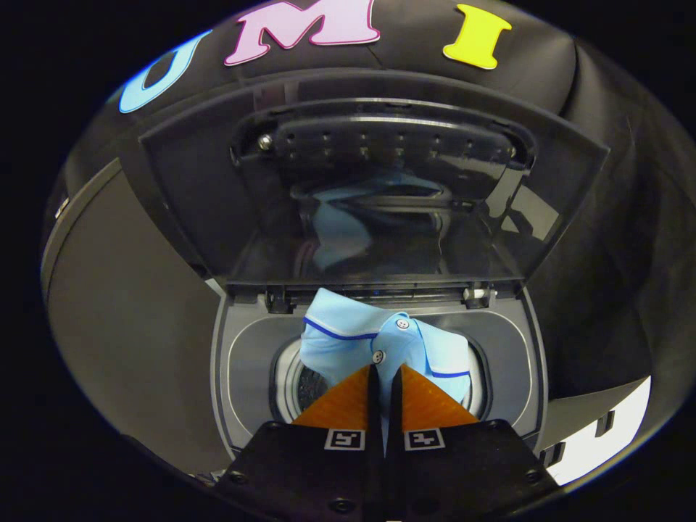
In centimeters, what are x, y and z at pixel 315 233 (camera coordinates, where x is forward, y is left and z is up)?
(18.7, 2.6, 2.5)

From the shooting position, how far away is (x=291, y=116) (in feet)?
0.355

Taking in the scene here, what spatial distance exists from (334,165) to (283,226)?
71 mm

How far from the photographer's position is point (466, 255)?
20.4 cm

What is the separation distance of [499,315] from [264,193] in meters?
0.275

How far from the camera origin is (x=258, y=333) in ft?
0.854

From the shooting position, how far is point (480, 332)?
0.850 ft

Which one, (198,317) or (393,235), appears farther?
(198,317)

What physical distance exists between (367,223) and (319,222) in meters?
0.036

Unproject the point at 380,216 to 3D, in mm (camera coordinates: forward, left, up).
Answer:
(171, -24, 38)

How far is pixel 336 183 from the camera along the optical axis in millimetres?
149

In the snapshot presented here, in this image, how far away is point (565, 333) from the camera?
53.4cm

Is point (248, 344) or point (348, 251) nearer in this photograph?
point (348, 251)

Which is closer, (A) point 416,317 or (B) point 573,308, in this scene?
(A) point 416,317

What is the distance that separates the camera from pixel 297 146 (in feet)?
0.411

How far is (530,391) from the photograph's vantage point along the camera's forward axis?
16.1cm

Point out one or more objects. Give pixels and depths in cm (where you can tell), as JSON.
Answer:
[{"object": "flat grey panel", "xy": [129, 312]}, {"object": "washing machine lid", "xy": [368, 188], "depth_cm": 15.2}, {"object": "light blue polo shirt", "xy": [361, 337]}, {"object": "drum", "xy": [307, 384], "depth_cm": 28.2}]

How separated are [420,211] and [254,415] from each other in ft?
0.974
